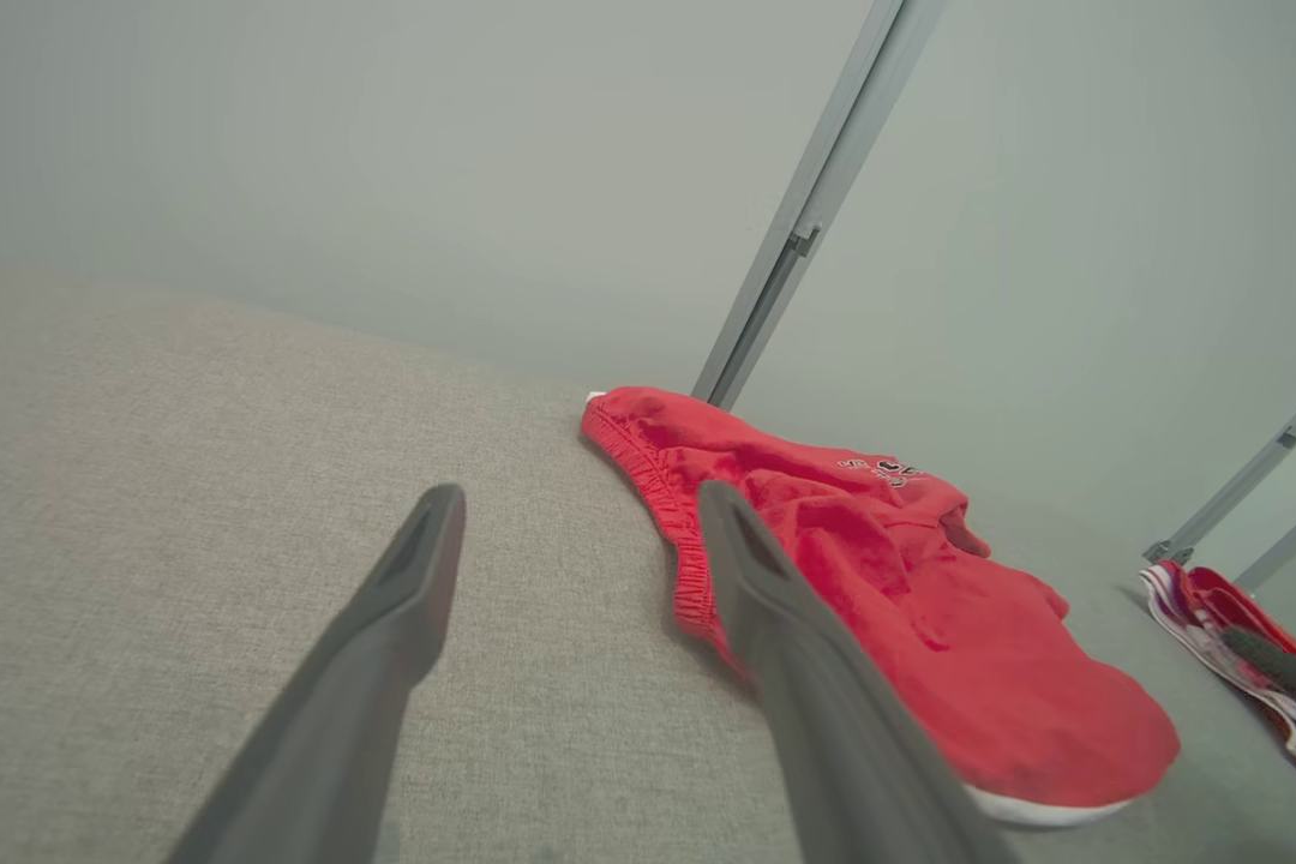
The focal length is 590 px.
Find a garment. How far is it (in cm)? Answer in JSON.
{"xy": [1053, 733], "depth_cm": 22.8}
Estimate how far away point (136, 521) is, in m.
0.208
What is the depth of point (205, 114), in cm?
53.5
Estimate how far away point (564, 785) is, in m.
0.180
